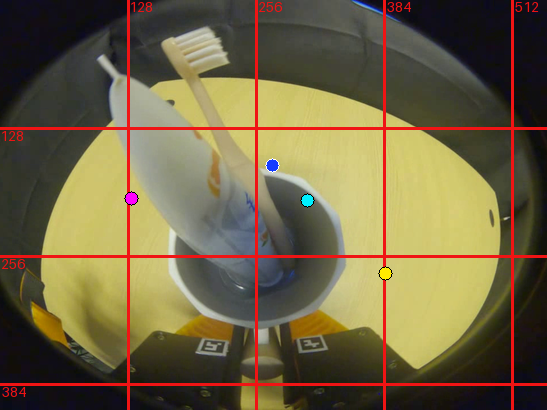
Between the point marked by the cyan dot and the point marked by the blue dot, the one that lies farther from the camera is the point marked by the blue dot.
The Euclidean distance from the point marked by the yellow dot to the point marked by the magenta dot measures 35.1 cm.
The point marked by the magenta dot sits 20.0 cm from the camera.
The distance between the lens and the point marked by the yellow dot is 17.9 cm.
